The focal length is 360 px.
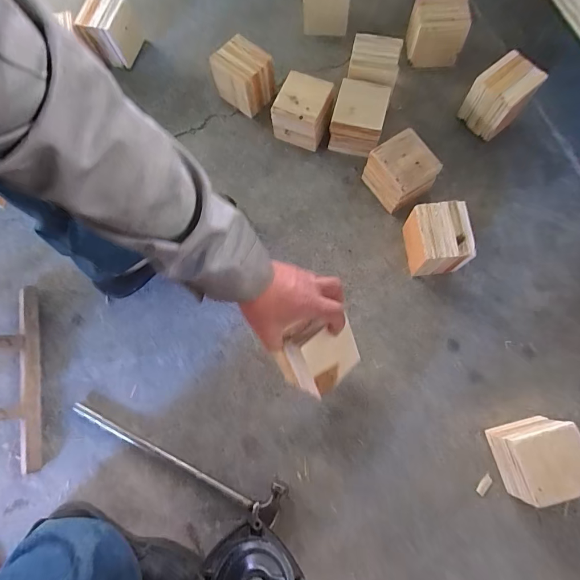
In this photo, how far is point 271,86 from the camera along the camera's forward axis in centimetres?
75.0

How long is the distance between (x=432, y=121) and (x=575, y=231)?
0.359 meters

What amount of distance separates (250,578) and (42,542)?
1.066 feet

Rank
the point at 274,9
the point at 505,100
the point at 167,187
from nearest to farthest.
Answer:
the point at 167,187, the point at 505,100, the point at 274,9

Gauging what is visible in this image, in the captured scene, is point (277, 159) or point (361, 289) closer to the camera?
point (361, 289)

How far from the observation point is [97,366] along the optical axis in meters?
0.626

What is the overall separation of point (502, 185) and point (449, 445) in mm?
491

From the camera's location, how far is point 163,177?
12.45 inches

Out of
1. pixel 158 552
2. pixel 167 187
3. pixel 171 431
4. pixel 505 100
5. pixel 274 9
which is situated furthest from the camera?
pixel 274 9

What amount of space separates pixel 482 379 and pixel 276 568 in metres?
0.444

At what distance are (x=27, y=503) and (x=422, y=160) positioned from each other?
863 millimetres

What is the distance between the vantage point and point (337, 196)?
704mm

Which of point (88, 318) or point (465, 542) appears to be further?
point (88, 318)

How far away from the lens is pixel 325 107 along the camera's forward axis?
0.694 meters

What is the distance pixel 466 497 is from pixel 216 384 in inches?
16.85

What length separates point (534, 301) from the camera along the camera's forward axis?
0.635 meters

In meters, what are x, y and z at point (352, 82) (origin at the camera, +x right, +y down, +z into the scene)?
(0.118, -0.394, 0.690)

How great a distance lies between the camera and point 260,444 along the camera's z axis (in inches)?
23.27

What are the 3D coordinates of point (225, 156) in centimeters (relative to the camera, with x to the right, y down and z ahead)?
(-12.8, -26.7, 73.0)

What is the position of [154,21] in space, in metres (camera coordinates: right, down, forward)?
(-0.313, -0.619, 0.839)

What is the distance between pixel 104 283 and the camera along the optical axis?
1.989ft

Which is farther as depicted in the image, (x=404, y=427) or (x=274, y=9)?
(x=274, y=9)

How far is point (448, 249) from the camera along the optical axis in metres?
0.569
